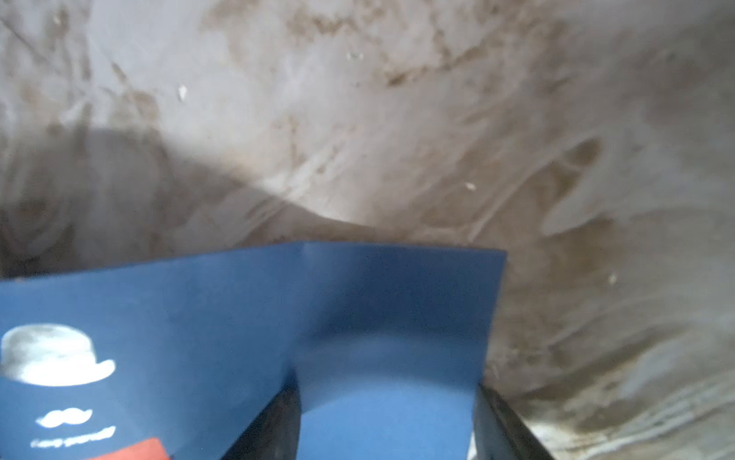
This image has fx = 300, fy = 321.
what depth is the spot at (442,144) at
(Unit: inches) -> 2.6 in
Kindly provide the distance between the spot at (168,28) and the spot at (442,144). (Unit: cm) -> 6.9 cm
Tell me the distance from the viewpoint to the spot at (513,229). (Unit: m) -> 0.069 m
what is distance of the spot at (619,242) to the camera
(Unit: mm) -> 64 mm
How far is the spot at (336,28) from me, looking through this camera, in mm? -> 64 mm
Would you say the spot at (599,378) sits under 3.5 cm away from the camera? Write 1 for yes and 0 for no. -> 0
